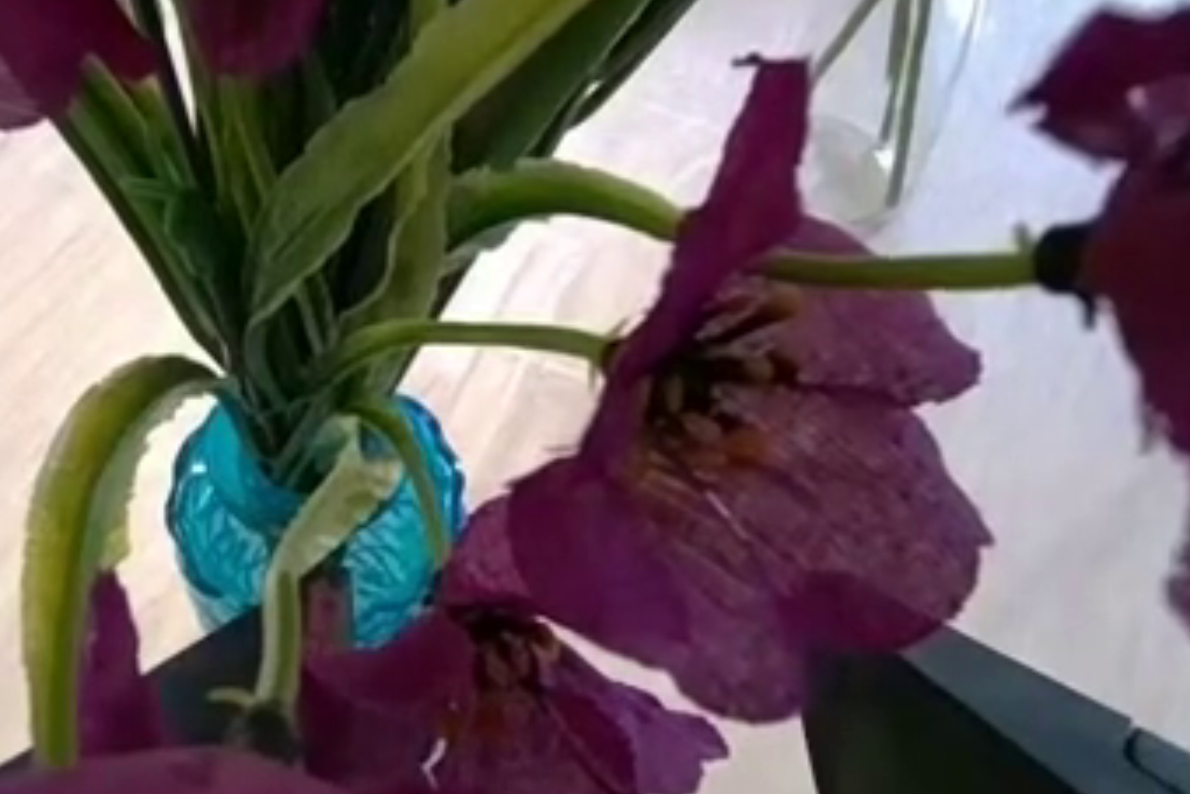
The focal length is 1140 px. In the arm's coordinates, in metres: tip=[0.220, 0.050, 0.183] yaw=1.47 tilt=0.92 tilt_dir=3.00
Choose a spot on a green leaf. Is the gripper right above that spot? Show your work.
Green leaf: at (435, 85)
Spot straight below the gripper: (557, 624)
Offset right in the picture: about -0.013 m
Offset up in the picture: about 0.023 m
Picture right, in the arm's axes = (cos(yaw), sin(yaw)) = (cos(1.47), sin(1.47)) = (0.101, 0.995)
Picture up, in the arm's axes = (-sin(yaw), cos(yaw)) = (-0.995, 0.101)
Move = offset right * picture right + offset up * picture up = -0.013 * (0.101, 0.995) + 0.023 * (-0.995, 0.101) = (-0.024, -0.011) m
New position = tip + move = (0.220, 0.050) + (-0.024, -0.011) = (0.196, 0.039) m
Length of the move = sqrt((-0.024)^2 + (-0.011)^2) = 0.026 m
Lined up (within 0.02 m)? 0.026 >= 0.02, so no
